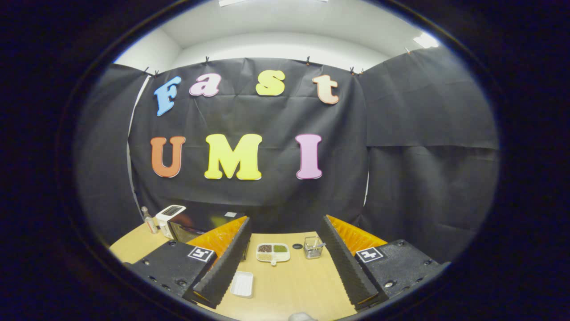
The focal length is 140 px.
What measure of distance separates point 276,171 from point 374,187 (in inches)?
25.83

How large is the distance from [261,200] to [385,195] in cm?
77.1

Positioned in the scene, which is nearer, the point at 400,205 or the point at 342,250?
the point at 342,250

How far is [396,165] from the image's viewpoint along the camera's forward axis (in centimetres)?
67.0

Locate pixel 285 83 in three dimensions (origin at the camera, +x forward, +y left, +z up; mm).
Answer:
(842, 23, 622)

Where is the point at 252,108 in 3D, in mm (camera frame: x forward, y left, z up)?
(823, 228, 386)

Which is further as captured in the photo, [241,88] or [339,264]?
[241,88]

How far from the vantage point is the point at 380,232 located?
68.3cm

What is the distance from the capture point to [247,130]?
0.829 m

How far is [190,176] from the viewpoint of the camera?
74.3 centimetres

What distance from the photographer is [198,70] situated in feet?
2.284

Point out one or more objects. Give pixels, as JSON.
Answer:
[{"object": "table", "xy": [289, 285]}]

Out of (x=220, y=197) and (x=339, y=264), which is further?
(x=220, y=197)

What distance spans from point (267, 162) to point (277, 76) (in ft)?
2.248

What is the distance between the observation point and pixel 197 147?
0.762 m

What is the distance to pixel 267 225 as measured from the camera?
2.672 ft

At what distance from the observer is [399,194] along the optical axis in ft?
2.056

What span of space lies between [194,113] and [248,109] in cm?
37.9
